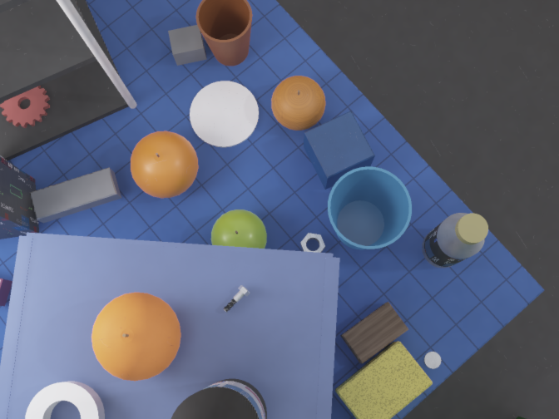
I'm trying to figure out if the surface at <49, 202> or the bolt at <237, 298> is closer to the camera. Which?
bolt at <237, 298>
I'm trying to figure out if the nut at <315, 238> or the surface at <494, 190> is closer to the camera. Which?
nut at <315, 238>
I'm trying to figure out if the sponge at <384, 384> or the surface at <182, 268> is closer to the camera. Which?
surface at <182, 268>
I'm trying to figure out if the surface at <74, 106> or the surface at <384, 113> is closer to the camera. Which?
surface at <74, 106>
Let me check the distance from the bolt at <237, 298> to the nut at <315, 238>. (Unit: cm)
24.1
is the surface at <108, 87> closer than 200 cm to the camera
yes
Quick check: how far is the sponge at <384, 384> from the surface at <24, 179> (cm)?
48.2
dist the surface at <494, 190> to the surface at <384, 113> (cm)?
31.8
